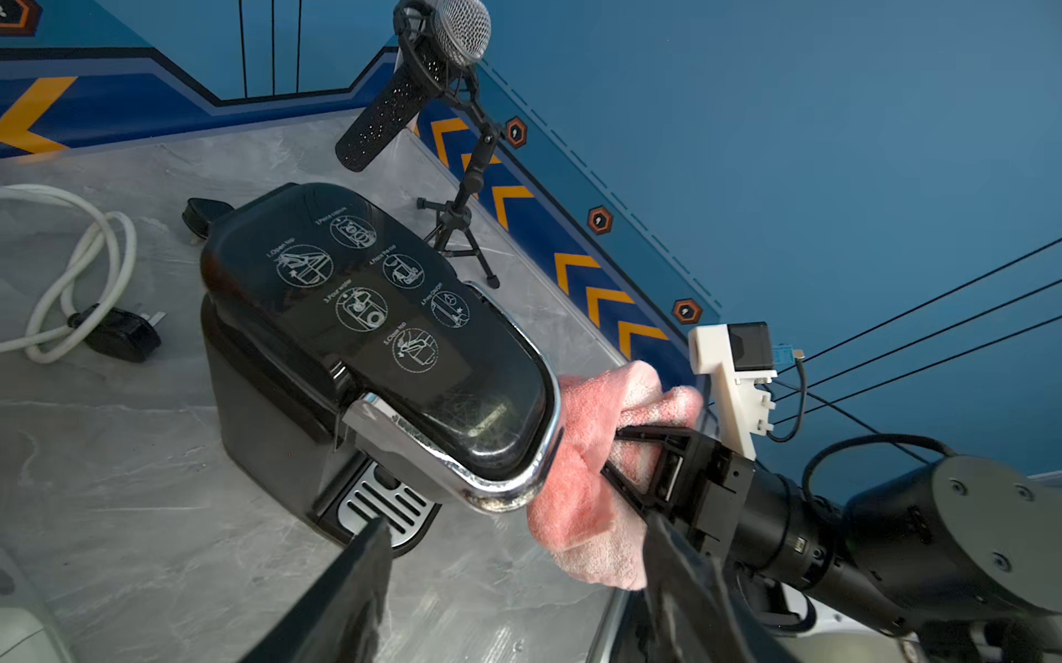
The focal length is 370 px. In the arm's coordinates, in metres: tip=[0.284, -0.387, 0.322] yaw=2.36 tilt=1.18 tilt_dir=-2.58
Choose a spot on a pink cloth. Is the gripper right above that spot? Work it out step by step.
Pink cloth: at (584, 523)
Going straight down, the gripper lands at: (340, 601)
Offset right in the picture ≈ 0.121 m
Offset up in the picture ≈ 0.036 m
Picture right, in the arm's axes = (cos(yaw), sin(yaw)) = (cos(2.36), sin(2.36)) = (-0.710, 0.704)
Picture up, in the arm's axes = (-sin(yaw), cos(yaw)) = (-0.704, -0.710)
Move = offset right × picture right + offset up × picture up = 0.121 × (-0.710, 0.704) + 0.036 × (-0.704, -0.710) = (-0.111, 0.060) m
Goal = tip + move = (0.284, -0.387) + (-0.111, 0.060) = (0.173, -0.327) m
Length of the move = √((-0.111)² + 0.060²) = 0.126 m
Lined up (within 0.02 m)? 0.126 ≥ 0.02, so no
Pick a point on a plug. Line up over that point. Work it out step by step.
Plug: at (123, 337)
Going straight down, the gripper lands at: (340, 601)
Offset right in the picture ≈ -0.207 m
Offset up in the picture ≈ 0.154 m
Picture right, in the arm's axes = (cos(yaw), sin(yaw)) = (cos(2.36), sin(2.36)) = (-0.710, 0.704)
Picture up, in the arm's axes = (-sin(yaw), cos(yaw)) = (-0.704, -0.710)
Move = offset right × picture right + offset up × picture up = -0.207 × (-0.710, 0.704) + 0.154 × (-0.704, -0.710) = (0.039, -0.255) m
Goal = tip + move = (0.284, -0.387) + (0.039, -0.255) = (0.323, -0.642) m
Length of the move = √(0.039² + (-0.255)²) = 0.258 m
Lined up before the move (within 0.02 m)? 0.258 ≥ 0.02, so no
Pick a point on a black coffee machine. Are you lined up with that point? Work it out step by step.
Black coffee machine: at (389, 394)
Going straight down, the gripper lands at: (340, 601)
Offset right in the picture ≈ -0.029 m (as if seen from straight overhead; perspective puts the point's pixel right of the landing spot)
Offset up in the picture ≈ 0.061 m
Picture right, in the arm's axes = (cos(yaw), sin(yaw)) = (cos(2.36), sin(2.36)) = (-0.710, 0.704)
Picture up, in the arm's axes = (-sin(yaw), cos(yaw)) = (-0.704, -0.710)
Move = offset right × picture right + offset up × picture up = -0.029 × (-0.710, 0.704) + 0.061 × (-0.704, -0.710) = (-0.022, -0.064) m
Goal = tip + move = (0.284, -0.387) + (-0.022, -0.064) = (0.262, -0.451) m
Length of the move = √((-0.022)² + (-0.064)²) = 0.068 m
Lined up (within 0.02 m)? 0.068 ≥ 0.02, so no
